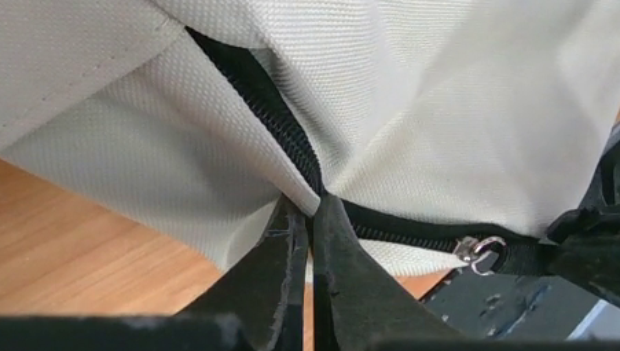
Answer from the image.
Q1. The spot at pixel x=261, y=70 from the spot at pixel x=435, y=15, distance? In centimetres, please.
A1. 5.8 centimetres.

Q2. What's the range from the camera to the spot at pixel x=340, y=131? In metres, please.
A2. 0.137 metres.

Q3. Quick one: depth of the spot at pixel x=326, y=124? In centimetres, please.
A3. 13.3 centimetres.

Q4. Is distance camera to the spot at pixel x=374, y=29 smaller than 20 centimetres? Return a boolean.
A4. True

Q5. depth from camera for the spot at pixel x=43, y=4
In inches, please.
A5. 4.4 inches.

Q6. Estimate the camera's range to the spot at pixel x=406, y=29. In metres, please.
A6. 0.145 metres.

